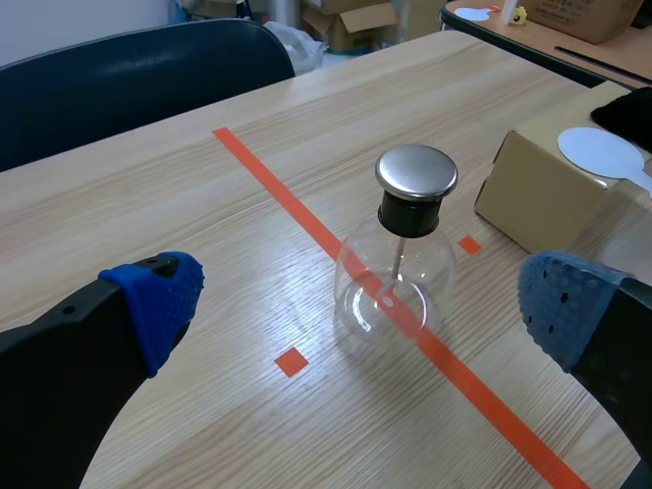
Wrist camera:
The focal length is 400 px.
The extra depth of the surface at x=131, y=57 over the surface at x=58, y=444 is 44.8 cm.
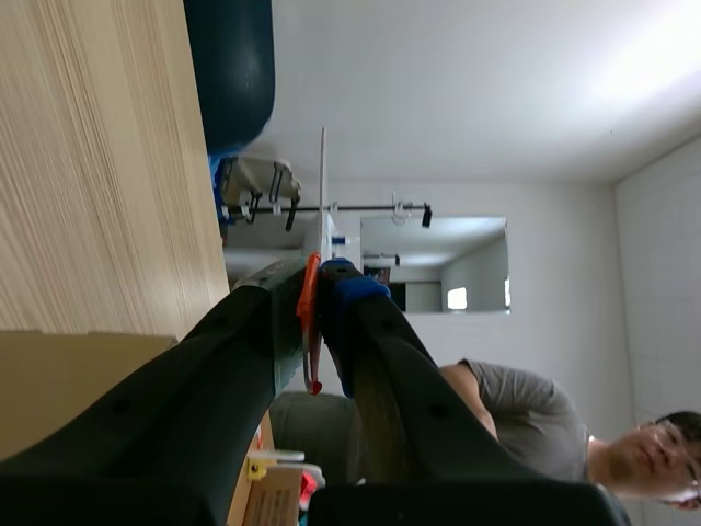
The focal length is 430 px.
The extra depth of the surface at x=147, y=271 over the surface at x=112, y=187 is 5.1 cm.
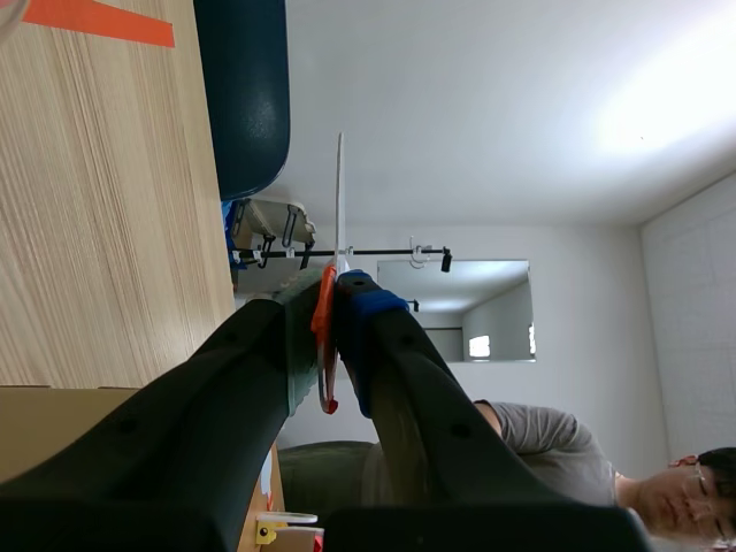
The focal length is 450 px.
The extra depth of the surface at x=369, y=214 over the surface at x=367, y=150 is 62.3 cm.
